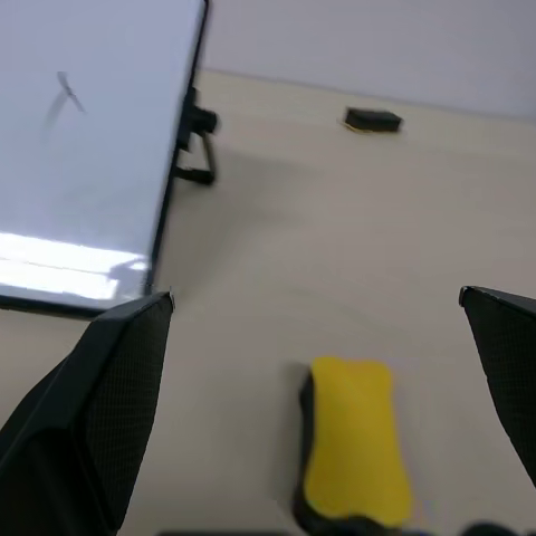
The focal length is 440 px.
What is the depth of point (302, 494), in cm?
15.6
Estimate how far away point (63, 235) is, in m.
0.226
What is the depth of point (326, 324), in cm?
23.6
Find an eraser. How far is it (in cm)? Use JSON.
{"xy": [353, 451], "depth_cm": 16.8}
